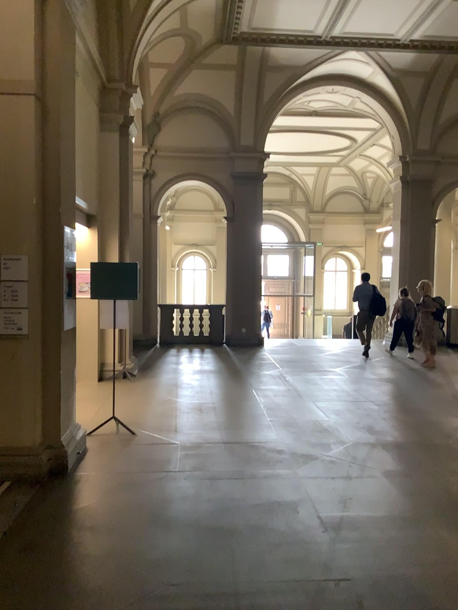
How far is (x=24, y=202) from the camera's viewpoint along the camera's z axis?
13.4ft

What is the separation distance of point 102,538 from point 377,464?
96.2 inches

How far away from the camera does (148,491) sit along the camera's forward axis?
387cm

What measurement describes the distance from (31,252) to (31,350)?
0.80m

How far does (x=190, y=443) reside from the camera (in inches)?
194

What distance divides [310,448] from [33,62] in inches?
163

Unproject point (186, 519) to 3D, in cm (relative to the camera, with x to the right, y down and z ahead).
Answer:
(-28, 150, 343)

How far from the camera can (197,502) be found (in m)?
3.69

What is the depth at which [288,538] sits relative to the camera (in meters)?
3.21

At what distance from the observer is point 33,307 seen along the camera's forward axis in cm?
418

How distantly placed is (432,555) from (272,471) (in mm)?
1511

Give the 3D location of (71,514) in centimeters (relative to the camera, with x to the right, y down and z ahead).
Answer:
(-107, 148, 347)

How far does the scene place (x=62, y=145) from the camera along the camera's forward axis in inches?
169

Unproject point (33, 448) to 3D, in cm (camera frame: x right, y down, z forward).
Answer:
(-163, 126, 425)

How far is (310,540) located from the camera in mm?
3191

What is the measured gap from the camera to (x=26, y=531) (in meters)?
3.22
